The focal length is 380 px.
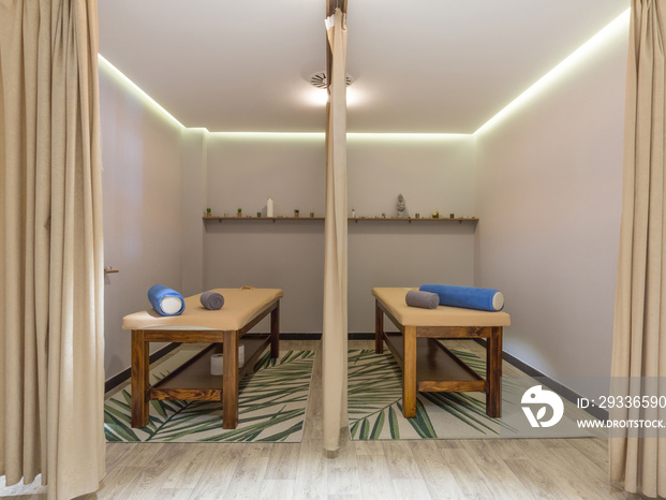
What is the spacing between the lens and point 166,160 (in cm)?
381

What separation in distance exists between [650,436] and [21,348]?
97.4 inches

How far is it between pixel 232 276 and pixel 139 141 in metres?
1.78

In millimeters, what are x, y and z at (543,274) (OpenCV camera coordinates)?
(1645, 189, 2997)

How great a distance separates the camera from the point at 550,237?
2.90 m

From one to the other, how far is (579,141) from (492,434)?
1.95 meters

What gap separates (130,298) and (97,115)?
6.20ft

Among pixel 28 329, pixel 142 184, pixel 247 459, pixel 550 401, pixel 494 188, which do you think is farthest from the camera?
pixel 494 188

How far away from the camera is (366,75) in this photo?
2.82m

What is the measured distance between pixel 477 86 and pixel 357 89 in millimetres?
947

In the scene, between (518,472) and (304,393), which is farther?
(304,393)

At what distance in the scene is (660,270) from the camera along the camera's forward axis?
4.81 feet

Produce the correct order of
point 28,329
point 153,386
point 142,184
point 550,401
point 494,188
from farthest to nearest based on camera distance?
1. point 494,188
2. point 142,184
3. point 550,401
4. point 153,386
5. point 28,329

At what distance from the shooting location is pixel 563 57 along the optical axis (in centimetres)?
258

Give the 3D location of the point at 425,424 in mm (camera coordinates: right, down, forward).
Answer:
(534, 1010, 2213)

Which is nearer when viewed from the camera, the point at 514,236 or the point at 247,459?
the point at 247,459

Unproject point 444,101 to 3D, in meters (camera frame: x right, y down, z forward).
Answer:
(0.97, -1.30, 3.34)

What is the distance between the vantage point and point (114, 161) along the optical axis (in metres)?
2.85

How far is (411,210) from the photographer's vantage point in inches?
176

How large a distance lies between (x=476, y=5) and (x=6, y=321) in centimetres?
261

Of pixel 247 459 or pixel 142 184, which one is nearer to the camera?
pixel 247 459

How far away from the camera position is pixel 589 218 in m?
2.46

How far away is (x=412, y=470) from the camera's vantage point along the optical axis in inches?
68.4
